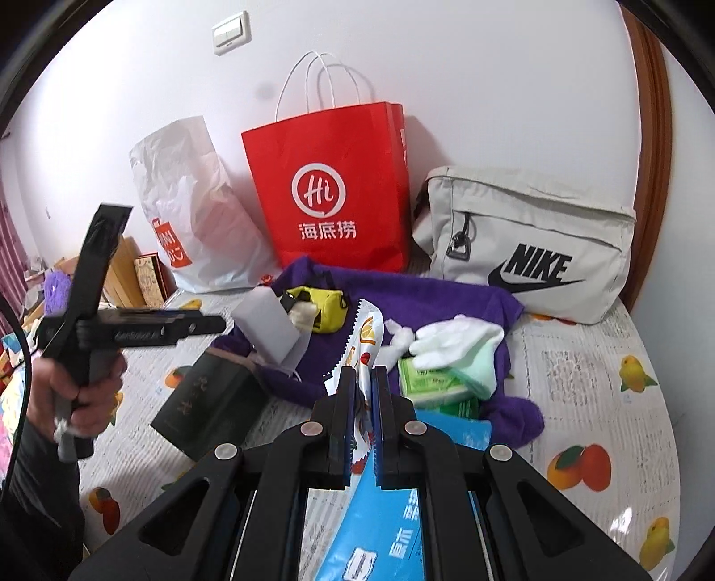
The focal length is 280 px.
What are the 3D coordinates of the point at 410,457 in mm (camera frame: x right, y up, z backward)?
(14, -46, -72)

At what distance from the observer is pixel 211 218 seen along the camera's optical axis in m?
0.386

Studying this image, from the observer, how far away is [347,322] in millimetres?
373

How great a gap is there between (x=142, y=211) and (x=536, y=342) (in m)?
1.035

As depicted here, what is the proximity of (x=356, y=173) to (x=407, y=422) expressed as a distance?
1.112 ft

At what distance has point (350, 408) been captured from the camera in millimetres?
92

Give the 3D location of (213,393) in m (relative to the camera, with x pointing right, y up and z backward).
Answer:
(-0.144, -0.086, -0.228)

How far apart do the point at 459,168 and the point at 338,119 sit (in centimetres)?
17.1

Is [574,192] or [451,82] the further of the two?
[451,82]

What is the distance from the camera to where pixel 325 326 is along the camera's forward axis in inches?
13.72

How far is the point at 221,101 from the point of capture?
0.398m

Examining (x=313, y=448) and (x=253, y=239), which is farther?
(x=253, y=239)

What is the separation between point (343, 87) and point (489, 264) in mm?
374

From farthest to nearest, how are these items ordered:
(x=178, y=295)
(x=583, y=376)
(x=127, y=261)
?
(x=127, y=261) > (x=178, y=295) > (x=583, y=376)

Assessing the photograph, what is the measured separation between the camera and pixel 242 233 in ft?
1.435

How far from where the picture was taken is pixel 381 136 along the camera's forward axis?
1.011 ft

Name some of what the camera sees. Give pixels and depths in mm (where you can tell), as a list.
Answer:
- fruit-print snack packet (367, 344)
- towel (429, 295): 376 mm
- blue pack (384, 528): 133 mm

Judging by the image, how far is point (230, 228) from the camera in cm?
41.8
